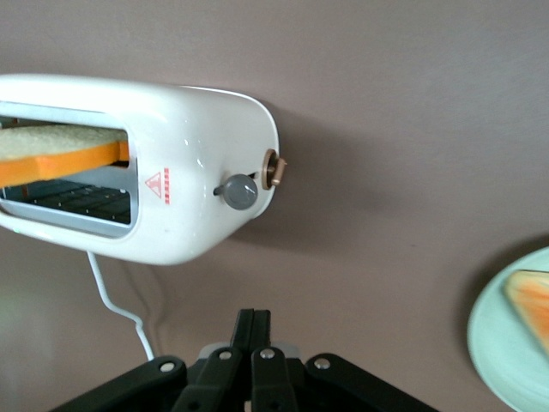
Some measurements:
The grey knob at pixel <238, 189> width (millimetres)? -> about 24 millimetres
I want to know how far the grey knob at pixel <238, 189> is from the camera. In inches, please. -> about 8.6 inches
